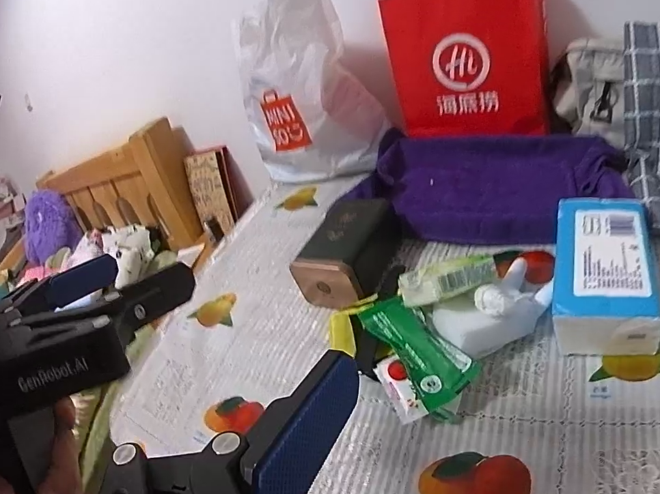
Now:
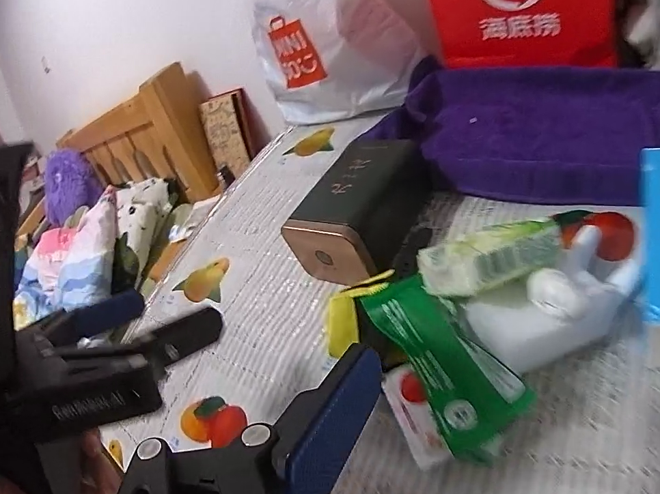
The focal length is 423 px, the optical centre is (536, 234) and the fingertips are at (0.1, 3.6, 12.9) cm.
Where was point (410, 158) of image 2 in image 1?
[387, 213]
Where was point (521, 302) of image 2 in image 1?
[469, 307]
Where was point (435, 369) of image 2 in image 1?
[412, 356]
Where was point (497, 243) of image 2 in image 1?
[453, 268]
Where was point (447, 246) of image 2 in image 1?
[419, 271]
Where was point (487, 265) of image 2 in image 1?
[446, 282]
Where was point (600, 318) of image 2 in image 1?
[525, 319]
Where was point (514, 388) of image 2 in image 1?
[466, 364]
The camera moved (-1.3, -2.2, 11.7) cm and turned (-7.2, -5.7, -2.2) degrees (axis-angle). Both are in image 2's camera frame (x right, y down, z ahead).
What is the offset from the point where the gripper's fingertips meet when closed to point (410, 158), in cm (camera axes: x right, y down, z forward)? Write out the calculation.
Same point in image 1: (387, 213)
Lens distortion: too large to triangulate
Depth by eye ≈ 34.7 cm
Right of the camera ≈ -10.7 cm
Down from the camera ≈ -6.5 cm
From the fingertips = (right, down, depth) − fingertips = (-10.7, -6.5, 34.7) − (0.1, 3.6, 12.9) = (-10.8, -10.1, 21.8) cm
Between the fingers? no
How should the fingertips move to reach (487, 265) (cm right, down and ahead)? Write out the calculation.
Same point in image 1: (446, 282)
Lens distortion: small
Without the rotation = (446, 282) rotated by (7.2, 5.7, 2.2) degrees = (489, 226)
Shift in y = 226 − 265 = -39 px
Pixels from centre = 226 − 234 = -8 px
Depth = (focal length × move down − pixels from centre × move ahead) ÷ shift = (423 × (-2.2) − (-8) × 11.7) ÷ (-39) = (-930.6 − (-93.6)) ÷ (-39) = -837 ÷ (-39) = 21.5 cm
Right of the camera = (x − centre x) × depth ÷ focal length = (487 − 536) × 21.5 ÷ 423 = -2.5 cm
Down from the camera = (y − centre y) × depth ÷ focal length = (265 − 234) × 21.5 ÷ 423 = 1.6 cm
From the fingertips = (right, down, depth) − fingertips = (-2.5, 1.6, 21.5) − (0.1, 3.6, 12.9) = (-2.6, -2.0, 8.6) cm
Between the fingers? no
